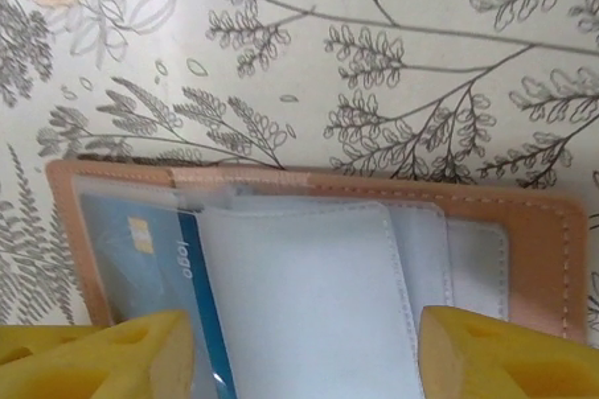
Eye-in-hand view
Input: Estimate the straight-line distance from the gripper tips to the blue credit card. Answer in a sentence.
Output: The fingertips are 0.081 metres from the blue credit card.
